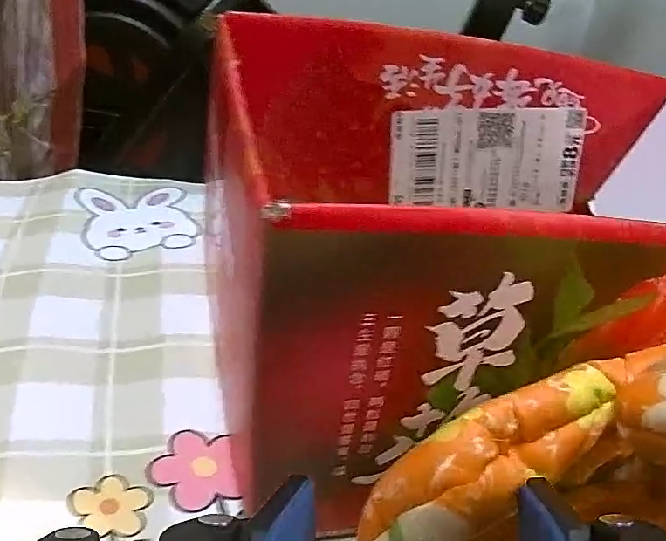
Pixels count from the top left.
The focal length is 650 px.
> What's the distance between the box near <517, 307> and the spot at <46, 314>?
About 23.1 centimeters.
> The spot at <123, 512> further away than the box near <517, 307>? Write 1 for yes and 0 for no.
1
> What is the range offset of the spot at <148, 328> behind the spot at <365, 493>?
About 10.0 centimeters.
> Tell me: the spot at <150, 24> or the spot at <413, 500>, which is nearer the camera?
The spot at <413, 500>.
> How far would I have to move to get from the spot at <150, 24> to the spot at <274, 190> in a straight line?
About 70.3 centimeters.
